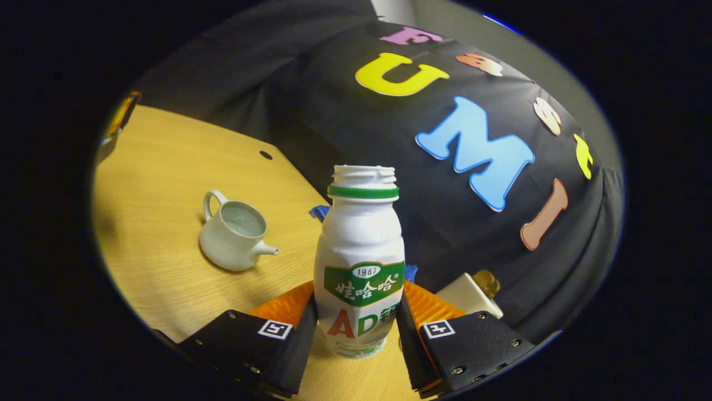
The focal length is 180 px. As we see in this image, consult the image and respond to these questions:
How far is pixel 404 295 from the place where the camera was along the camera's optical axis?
0.104 meters

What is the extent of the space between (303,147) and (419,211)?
489mm

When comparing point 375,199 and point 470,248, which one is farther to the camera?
point 470,248

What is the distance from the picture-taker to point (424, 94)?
0.480 m

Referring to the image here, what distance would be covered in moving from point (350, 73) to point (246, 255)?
0.781 m

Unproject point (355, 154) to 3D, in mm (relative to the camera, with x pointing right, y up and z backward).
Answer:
(-5, 188, -570)

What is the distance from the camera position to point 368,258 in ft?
0.259

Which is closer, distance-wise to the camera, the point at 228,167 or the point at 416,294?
the point at 416,294

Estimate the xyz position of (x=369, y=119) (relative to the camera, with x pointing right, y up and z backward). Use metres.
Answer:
(0.040, 0.330, -0.546)

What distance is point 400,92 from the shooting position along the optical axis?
50.3 centimetres

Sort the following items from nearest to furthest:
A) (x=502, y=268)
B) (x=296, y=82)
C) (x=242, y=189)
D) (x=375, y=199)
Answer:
(x=375, y=199) → (x=242, y=189) → (x=502, y=268) → (x=296, y=82)

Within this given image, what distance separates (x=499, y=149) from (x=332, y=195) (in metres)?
0.611

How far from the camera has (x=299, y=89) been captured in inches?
21.24

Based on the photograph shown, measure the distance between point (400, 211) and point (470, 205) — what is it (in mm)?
222

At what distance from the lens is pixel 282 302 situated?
0.091 meters

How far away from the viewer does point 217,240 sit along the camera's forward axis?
140mm

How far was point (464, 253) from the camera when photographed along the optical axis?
18.72 inches

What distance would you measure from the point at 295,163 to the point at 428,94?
1.897 feet

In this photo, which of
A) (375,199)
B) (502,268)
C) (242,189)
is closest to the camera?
(375,199)

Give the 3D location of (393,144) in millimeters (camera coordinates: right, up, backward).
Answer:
(115, 216, -527)

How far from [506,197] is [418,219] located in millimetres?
316

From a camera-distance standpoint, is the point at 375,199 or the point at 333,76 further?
the point at 333,76

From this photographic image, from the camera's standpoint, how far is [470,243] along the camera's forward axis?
1.538 feet
